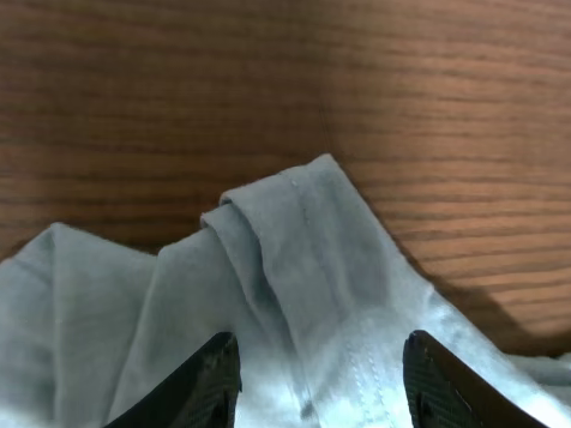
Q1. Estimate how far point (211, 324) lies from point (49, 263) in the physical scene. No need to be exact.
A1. 4 cm

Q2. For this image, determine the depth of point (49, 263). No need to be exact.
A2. 10 cm

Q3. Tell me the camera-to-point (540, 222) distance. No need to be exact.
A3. 14 cm

